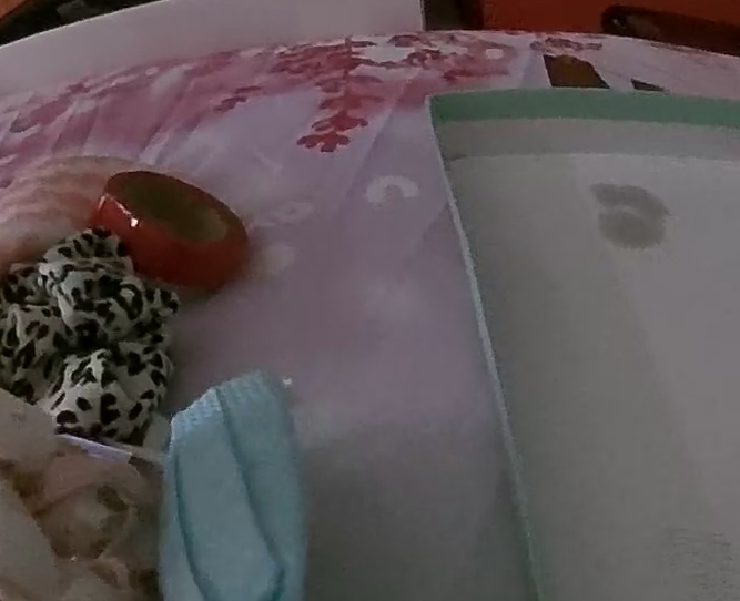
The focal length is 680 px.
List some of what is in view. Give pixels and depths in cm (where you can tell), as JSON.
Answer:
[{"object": "light blue cloth", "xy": [237, 564]}, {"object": "red tape roll", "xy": [171, 232], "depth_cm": 21.6}]

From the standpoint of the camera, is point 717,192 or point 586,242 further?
point 717,192

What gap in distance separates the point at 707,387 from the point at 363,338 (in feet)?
0.34

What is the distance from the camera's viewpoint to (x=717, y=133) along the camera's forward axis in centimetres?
27.2

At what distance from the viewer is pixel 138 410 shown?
0.556 ft

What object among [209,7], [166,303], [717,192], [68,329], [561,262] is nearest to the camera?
[68,329]

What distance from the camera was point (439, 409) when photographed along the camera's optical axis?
18.1 cm

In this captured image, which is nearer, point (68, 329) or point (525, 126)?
point (68, 329)

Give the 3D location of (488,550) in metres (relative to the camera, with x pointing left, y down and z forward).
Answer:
(-0.028, 0.055, 0.148)

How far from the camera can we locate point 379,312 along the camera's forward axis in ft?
0.70

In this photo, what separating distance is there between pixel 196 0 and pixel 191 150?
0.610 ft

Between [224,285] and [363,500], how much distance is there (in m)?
0.10

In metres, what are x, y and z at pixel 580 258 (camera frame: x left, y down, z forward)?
(-0.071, -0.017, 0.226)

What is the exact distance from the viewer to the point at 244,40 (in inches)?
17.66

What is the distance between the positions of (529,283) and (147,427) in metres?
0.12

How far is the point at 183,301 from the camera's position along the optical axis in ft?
0.74

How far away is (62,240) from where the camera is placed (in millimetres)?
202

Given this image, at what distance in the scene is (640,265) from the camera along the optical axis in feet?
0.73
